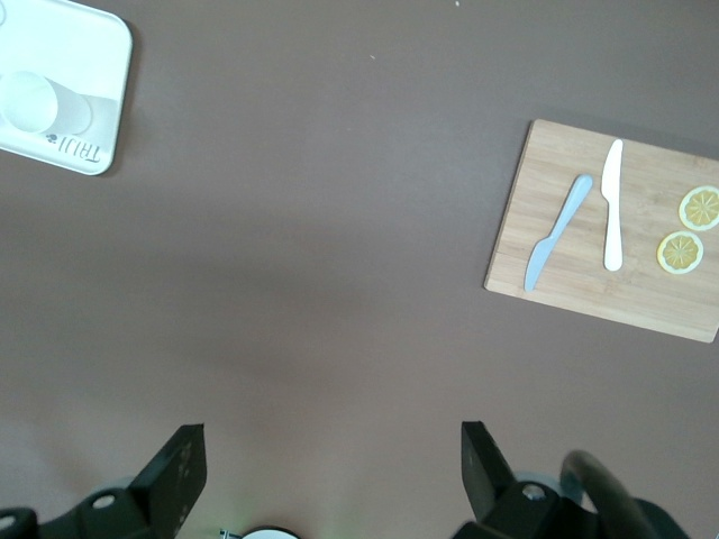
What distance separates point (37, 163) from the camera? Use m. Roughly is fine. Digits only.
Answer: 0.63
Quick one: depth of point (644, 343)? Use m. Roughly is fine. Digits only.
Answer: 0.63
Find the distance between point (132, 174) and the camera. Use m. Roughly is fine. Digits only.
Answer: 0.63
What's the range from the camera to point (70, 362)? Use m. Roughly is fine. Digits only.
Answer: 0.69
From where this photo was taken, how far away is point (403, 364)? Use m. Roughly is fine. Digits only.
Answer: 0.66
Less than 0.3 meters from the camera: is that where point (126, 376) is? True or false?
Answer: False.
What's the depth to point (478, 511)? Use m. Roughly is fine. Digits only.
Answer: 0.13
